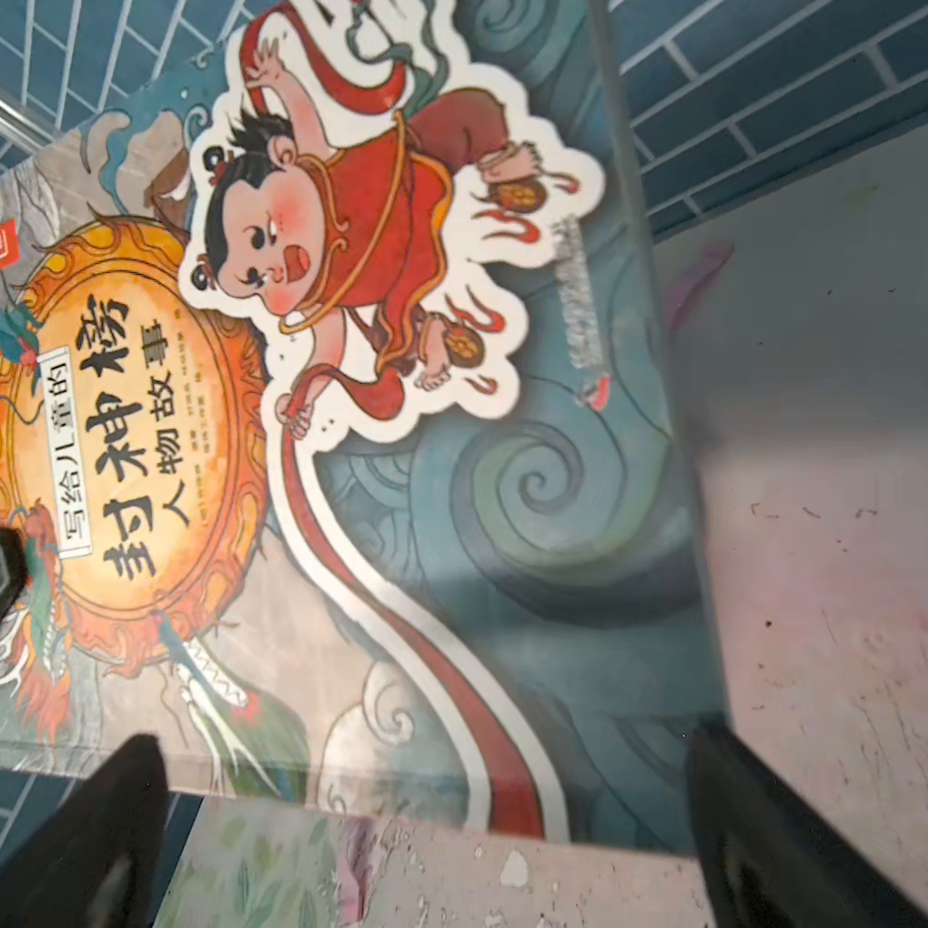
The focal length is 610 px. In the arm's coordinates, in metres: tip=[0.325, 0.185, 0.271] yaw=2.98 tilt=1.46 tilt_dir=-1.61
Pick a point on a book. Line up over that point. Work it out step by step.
Book: at (288, 327)
Where the gripper would land: (527, 812)
Error right in the image ≈ 0.002 m
Error up in the image ≈ 0.077 m
Image right, in the arm's axes = (cos(yaw), sin(yaw)) = (cos(2.98), sin(2.98)) = (-0.987, 0.161)
Image up, in the arm's axes = (-sin(yaw), cos(yaw)) = (-0.161, -0.987)
Move = error right × image right + error up × image up = 0.002 × (-0.987, 0.161) + 0.077 × (-0.161, -0.987) = (-0.014, -0.076) m
New position = tip + move = (0.325, 0.185) + (-0.014, -0.076) = (0.311, 0.109) m
Length of the move = √((-0.014)² + (-0.076)²) = 0.077 m
Lined up to begin with (within 0.02 m)? 0.077 ≥ 0.02, so no
